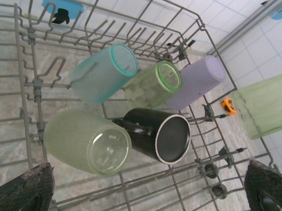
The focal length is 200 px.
Q: am I lined up on the lavender cup @ (196, 80) to within 48 mm
A: no
Q: How distant is the pale green cup @ (276, 103) from the gripper fingertips? I need it in mm.
A: 274
Q: Advance the TCP 200 mm along its approach direction: would it remain short of the lavender cup @ (196, 80)?
A: yes
